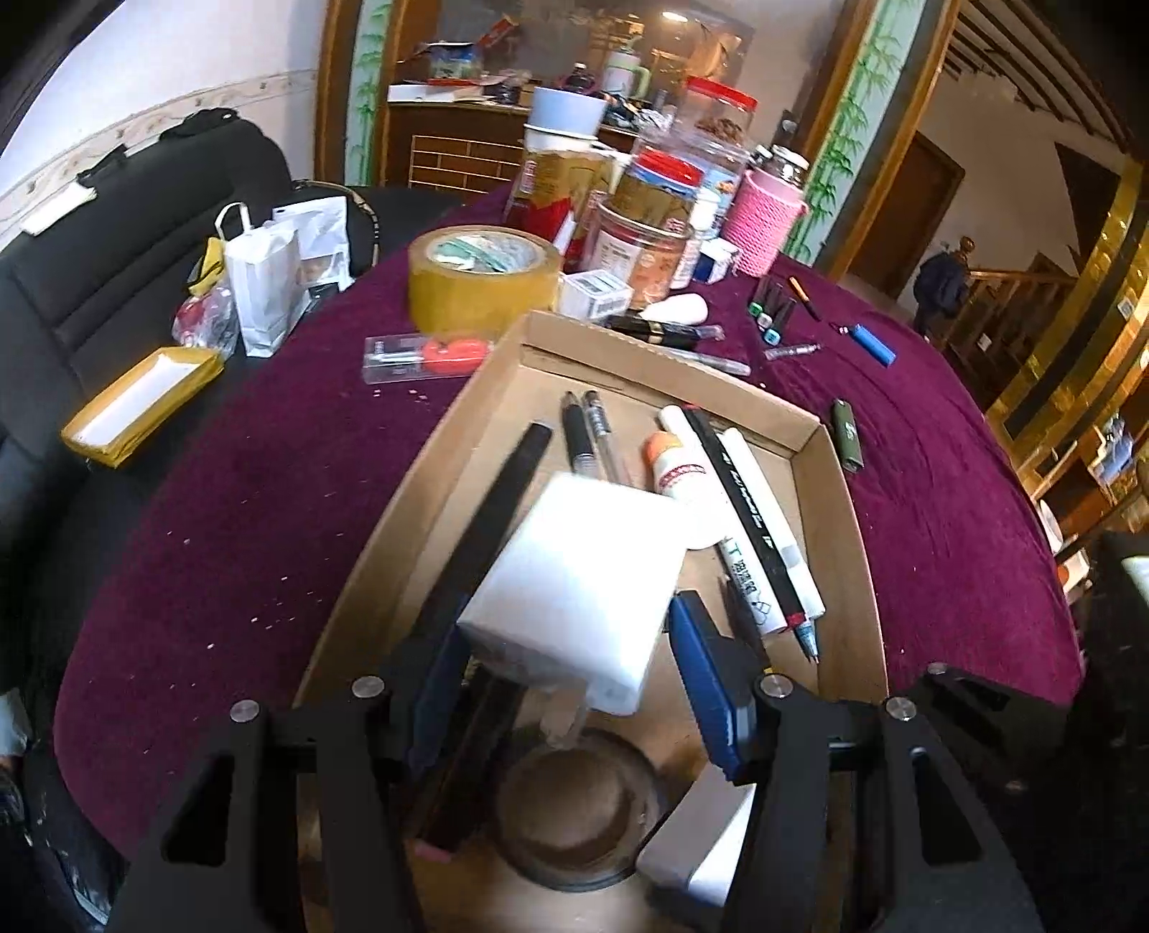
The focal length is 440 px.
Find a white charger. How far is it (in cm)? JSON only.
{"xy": [582, 575], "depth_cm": 10.4}
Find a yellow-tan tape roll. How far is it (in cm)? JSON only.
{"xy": [483, 280], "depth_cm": 24.1}
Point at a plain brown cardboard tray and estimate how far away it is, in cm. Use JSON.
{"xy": [841, 517], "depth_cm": 20.8}
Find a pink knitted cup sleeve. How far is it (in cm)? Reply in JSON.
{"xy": [762, 223], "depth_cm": 43.3}
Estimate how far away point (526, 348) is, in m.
0.259
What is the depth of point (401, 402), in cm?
23.0
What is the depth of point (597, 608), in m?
0.098
